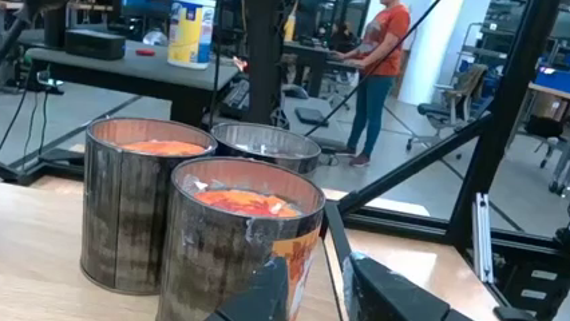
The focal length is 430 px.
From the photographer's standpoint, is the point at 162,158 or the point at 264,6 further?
the point at 264,6

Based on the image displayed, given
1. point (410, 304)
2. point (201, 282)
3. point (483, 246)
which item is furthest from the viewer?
point (483, 246)

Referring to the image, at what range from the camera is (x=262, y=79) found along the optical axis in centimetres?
65.3

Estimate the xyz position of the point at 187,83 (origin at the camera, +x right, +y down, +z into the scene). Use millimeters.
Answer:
(-229, -179, 1029)

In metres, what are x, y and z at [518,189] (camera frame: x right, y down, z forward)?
(2.103, 0.264, 3.942)

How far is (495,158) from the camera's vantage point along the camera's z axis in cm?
74.0

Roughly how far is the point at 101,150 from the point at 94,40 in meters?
0.944

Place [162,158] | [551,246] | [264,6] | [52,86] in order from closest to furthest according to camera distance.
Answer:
[162,158], [264,6], [551,246], [52,86]

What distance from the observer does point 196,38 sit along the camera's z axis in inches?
45.59

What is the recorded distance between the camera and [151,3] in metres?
1.096

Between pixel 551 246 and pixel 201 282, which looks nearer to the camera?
pixel 201 282

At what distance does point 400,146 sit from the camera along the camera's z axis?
414.7cm

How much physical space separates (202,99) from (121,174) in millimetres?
838

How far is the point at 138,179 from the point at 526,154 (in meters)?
5.836

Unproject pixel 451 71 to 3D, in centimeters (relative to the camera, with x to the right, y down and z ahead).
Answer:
(192.4, -102.2, 515.7)

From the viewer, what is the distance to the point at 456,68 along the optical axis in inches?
200.11

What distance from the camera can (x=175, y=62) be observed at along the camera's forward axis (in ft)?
3.877

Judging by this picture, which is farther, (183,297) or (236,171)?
(236,171)

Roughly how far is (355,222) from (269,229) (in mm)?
600

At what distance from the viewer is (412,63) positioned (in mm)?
5186

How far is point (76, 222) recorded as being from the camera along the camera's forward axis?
0.306m

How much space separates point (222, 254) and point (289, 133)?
0.536 feet

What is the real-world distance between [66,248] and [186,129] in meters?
0.111
